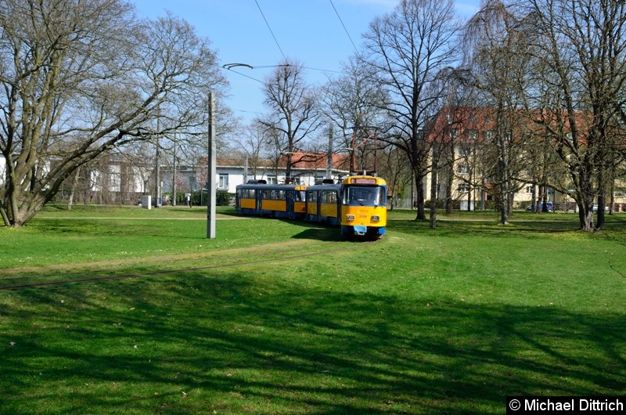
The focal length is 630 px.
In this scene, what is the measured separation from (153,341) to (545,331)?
280 inches

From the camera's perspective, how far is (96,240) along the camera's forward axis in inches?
1203

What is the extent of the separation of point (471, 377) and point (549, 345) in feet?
9.26

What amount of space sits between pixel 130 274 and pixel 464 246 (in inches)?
754

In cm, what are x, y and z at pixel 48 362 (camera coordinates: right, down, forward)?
(-344, 202, 820)

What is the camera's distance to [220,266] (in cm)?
1773

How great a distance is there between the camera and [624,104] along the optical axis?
1111 inches

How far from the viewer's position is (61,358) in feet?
27.7

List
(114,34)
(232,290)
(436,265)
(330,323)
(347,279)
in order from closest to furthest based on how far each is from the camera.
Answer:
(330,323)
(232,290)
(347,279)
(436,265)
(114,34)

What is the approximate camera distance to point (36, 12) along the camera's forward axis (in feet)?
104

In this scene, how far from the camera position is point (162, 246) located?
27.4 meters

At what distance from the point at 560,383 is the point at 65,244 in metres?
24.4

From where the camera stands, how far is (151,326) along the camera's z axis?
35.1 feet

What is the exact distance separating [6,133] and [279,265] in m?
24.9

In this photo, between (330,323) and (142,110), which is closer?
(330,323)

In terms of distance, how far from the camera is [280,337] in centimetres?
1038

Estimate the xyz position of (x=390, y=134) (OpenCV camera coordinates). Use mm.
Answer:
(6320, -5939, 51156)

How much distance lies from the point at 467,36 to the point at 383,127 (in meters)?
11.0

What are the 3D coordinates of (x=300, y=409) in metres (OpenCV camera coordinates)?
(-0.14, 2.21, 6.92)

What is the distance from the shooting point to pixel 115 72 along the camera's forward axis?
32312mm

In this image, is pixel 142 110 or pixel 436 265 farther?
pixel 142 110

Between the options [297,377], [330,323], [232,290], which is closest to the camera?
[297,377]

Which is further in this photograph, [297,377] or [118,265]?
[118,265]
